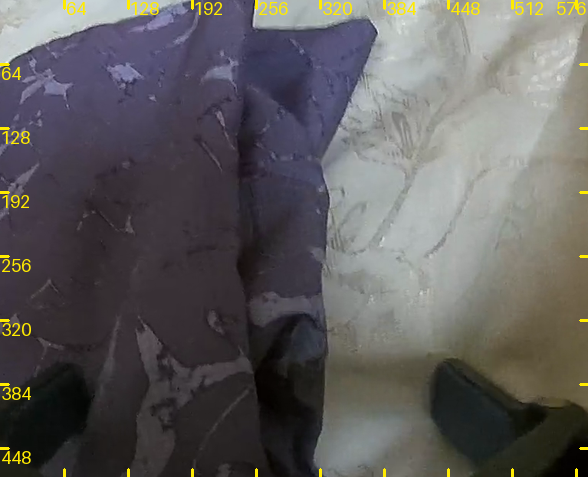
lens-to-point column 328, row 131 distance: 18.4 cm
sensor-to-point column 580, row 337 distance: 11.8 cm
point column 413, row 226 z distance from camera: 15.5 cm
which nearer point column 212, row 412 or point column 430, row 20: point column 212, row 412
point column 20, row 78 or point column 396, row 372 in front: point column 396, row 372
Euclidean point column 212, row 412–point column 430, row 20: 17.9 cm
